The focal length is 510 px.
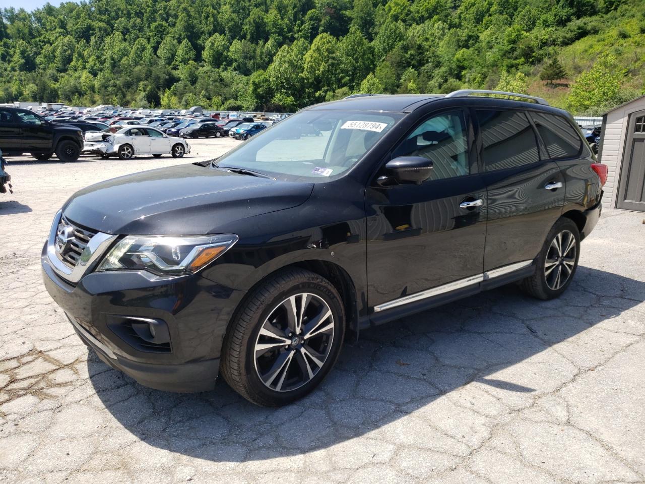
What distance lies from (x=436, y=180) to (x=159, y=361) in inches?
81.2

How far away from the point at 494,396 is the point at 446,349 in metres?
0.66

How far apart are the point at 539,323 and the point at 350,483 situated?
251cm

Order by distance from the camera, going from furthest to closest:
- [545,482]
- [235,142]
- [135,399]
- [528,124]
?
[235,142]
[528,124]
[135,399]
[545,482]

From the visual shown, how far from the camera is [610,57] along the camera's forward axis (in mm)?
58562

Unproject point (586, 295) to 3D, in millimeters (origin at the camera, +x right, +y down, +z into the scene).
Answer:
(2507, 504, 4879)

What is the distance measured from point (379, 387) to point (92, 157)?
21.8m

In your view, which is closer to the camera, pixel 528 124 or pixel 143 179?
pixel 143 179

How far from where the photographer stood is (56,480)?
2350 mm

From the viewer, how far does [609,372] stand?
3.39 metres

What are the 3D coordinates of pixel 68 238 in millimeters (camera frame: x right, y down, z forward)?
(-1418, -21, 2869)

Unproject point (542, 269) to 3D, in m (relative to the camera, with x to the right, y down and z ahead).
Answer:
(1.89, 0.24, 4.42)

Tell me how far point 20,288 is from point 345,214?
364cm

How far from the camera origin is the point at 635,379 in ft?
10.8

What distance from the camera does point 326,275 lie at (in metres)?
3.04

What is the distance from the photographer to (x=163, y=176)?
3.37 m

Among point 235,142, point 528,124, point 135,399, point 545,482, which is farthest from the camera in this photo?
point 235,142

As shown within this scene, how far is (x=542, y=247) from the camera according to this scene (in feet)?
14.3

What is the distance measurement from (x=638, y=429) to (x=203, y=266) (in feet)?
8.06

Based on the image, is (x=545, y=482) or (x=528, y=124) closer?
(x=545, y=482)

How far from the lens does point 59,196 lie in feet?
34.5

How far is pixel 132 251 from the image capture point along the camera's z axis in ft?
8.15
